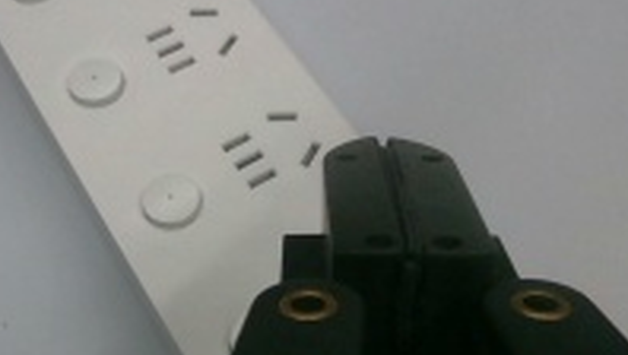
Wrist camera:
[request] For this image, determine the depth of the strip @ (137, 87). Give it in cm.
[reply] Roughly 18.9 cm.
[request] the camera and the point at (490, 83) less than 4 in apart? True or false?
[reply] false
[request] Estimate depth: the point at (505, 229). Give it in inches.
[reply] 8.1 in from the camera.
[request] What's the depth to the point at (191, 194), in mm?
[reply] Roughly 172 mm.
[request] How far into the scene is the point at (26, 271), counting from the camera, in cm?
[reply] It's roughly 19.4 cm from the lens.
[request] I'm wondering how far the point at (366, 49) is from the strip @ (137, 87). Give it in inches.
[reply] They're about 3.4 in apart.
